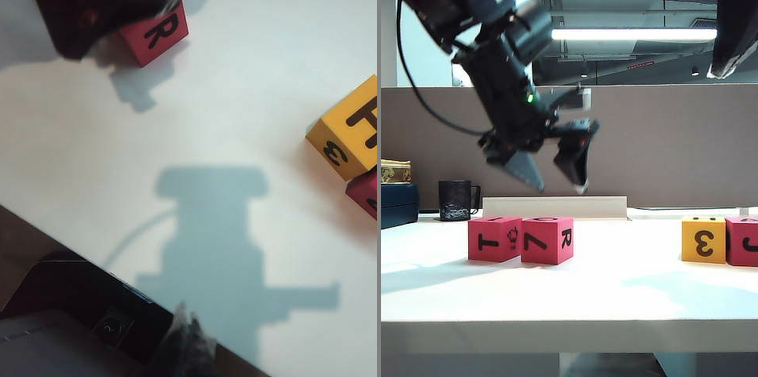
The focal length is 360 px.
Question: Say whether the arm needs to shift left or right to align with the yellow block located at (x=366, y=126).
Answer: right

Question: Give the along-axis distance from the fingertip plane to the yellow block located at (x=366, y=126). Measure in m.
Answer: 0.174

